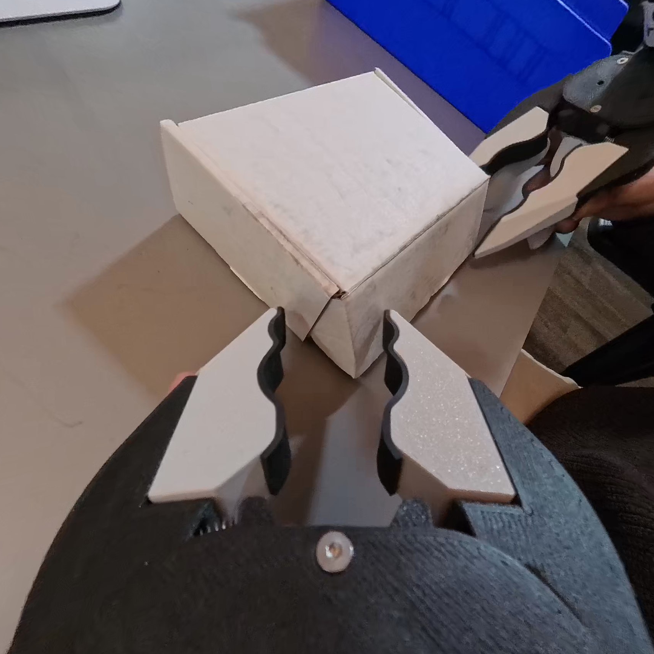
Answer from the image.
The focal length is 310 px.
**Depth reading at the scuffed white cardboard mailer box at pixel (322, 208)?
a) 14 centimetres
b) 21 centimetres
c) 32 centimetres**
a

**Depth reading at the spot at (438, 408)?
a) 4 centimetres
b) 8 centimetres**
b

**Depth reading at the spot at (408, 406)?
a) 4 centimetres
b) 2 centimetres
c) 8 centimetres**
c

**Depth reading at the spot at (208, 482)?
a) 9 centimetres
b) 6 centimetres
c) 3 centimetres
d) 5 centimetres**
b

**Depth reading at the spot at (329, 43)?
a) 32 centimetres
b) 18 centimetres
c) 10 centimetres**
a

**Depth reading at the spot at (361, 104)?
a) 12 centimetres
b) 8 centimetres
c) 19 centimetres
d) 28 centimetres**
c

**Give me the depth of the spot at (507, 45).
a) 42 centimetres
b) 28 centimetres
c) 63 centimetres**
b

